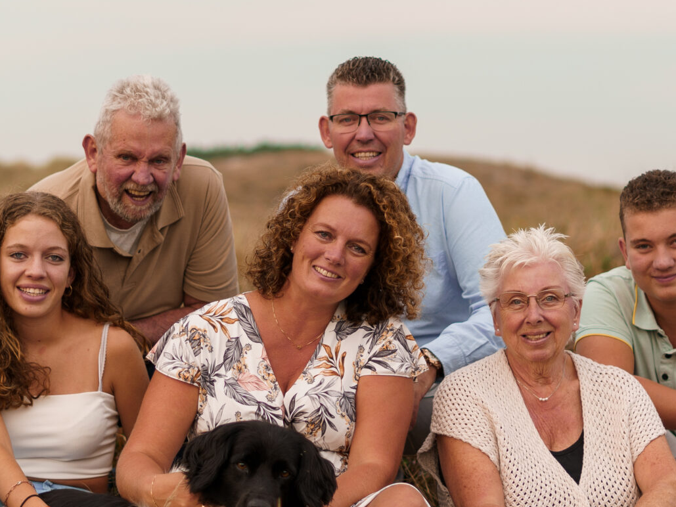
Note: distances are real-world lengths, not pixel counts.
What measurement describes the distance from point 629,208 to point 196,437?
1.53 meters

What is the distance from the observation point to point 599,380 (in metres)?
3.39

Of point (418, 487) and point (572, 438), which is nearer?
point (572, 438)

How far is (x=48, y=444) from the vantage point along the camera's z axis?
3.55 meters

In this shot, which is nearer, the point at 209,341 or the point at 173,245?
the point at 209,341

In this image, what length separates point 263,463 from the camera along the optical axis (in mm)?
2882

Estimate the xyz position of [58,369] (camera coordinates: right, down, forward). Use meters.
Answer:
(-0.87, 0.36, 3.65)

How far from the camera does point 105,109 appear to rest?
4229 mm

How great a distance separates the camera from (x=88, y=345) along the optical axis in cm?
368

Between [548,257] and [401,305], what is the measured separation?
0.48 m

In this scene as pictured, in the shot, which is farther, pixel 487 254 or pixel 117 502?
pixel 487 254

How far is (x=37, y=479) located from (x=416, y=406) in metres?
1.17

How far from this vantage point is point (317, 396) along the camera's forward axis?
3333 mm

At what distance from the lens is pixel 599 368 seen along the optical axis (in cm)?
342

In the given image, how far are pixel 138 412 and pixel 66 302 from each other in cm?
45

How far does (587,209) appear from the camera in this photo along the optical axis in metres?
13.8

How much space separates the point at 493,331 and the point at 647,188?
0.84 metres

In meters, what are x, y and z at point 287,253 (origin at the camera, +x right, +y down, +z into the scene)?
(-0.15, 0.00, 3.49)

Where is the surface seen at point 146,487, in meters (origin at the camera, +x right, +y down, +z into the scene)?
(-0.51, 0.63, 3.12)

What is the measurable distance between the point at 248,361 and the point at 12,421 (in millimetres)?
780

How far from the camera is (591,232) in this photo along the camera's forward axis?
28.6 feet
